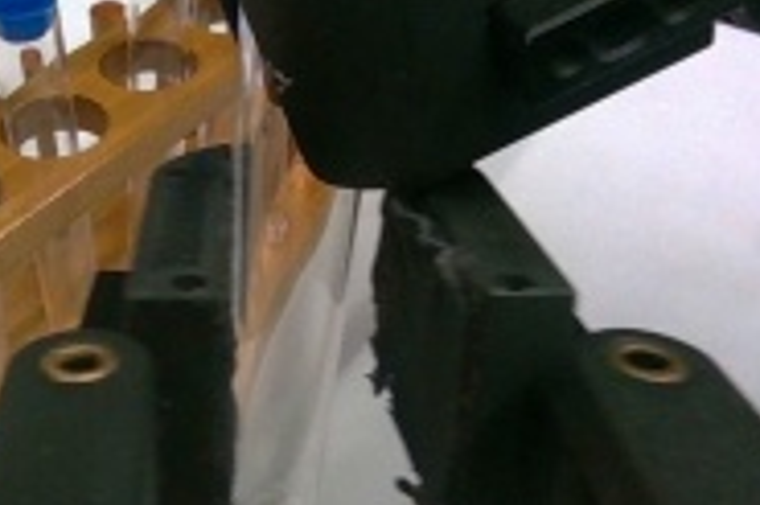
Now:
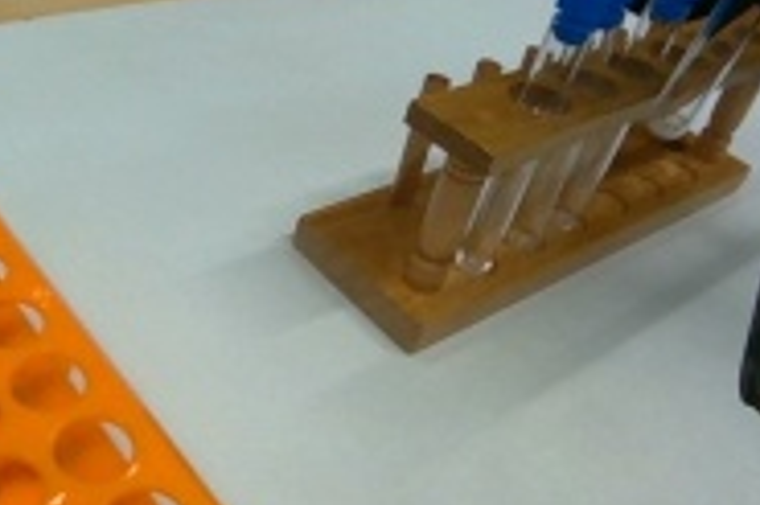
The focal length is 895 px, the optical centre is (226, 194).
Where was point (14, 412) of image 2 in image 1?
out of view
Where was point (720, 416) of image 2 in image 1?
out of view
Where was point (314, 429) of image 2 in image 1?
out of view
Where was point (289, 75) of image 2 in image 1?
out of view
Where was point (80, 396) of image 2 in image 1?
out of view
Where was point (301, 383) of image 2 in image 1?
out of view
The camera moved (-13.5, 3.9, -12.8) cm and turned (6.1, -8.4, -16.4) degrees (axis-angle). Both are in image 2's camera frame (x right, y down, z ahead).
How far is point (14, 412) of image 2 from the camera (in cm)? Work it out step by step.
Same point in image 1: out of view, so can't triangulate
Depth by eye ~ 20.7 cm
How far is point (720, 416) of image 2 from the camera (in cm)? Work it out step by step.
Same point in image 1: out of view, so can't triangulate
Depth by eye ~ 31.3 cm
